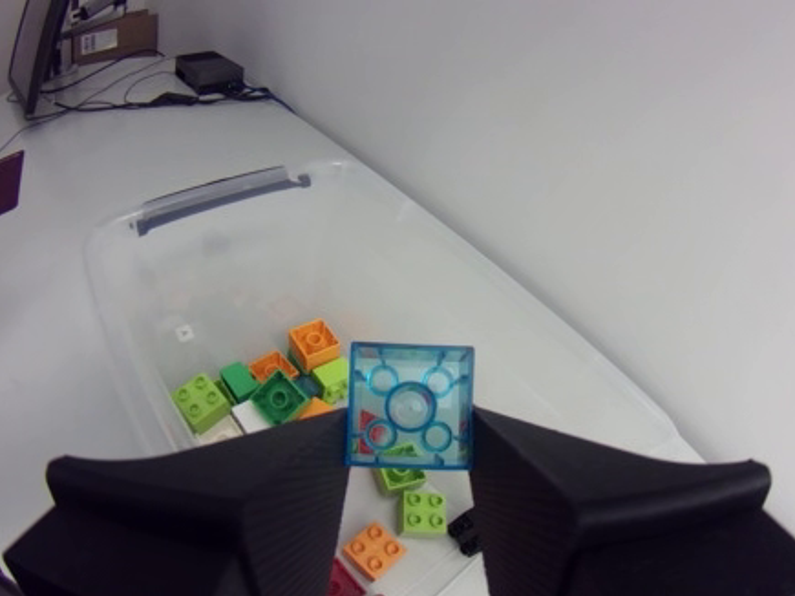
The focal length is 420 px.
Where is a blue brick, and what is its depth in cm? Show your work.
Pixel: (408, 406)
Edge pixels: (348, 404), (473, 408)
Size in the image = sqrt((473 - 348)^2 + (408 - 404)^2) = 125 px
Physical size ≈ 3.0 cm
Distance from the camera = focal length * physical size / size in the image = 420 * 3.0 / 125 = 10.1 cm
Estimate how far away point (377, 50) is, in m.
0.561
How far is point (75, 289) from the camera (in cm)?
33.7
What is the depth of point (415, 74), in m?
0.531
